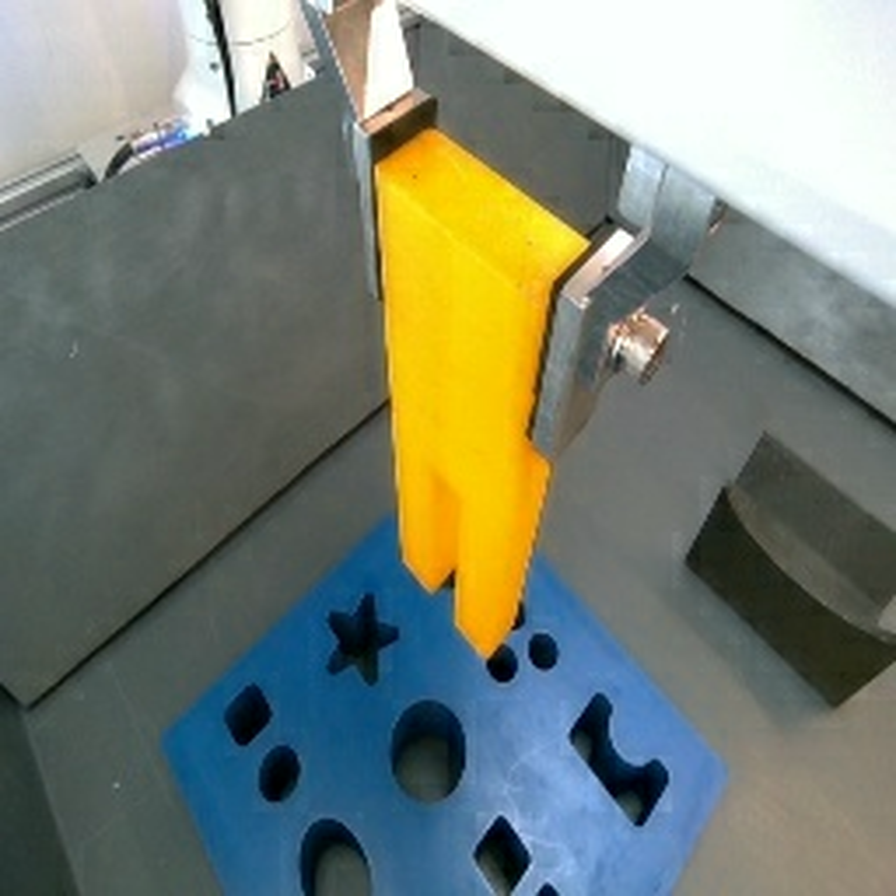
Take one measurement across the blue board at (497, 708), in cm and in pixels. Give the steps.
Physical size ≈ 27.7 cm
Edge pixels: (194, 708), (673, 708)
Size in the image = 673 − 194 = 479 px
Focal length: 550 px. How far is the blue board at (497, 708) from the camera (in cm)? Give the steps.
Depth = focal length × physical size ÷ size in the image = 550 × 27.7 ÷ 479 = 31.8 cm
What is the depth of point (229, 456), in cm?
41.8
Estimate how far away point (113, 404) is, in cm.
37.6
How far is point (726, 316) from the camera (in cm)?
56.1
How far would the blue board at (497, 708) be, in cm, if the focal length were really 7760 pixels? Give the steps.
Depth = focal length × physical size ÷ size in the image = 7760 × 27.7 ÷ 479 = 448.8 cm
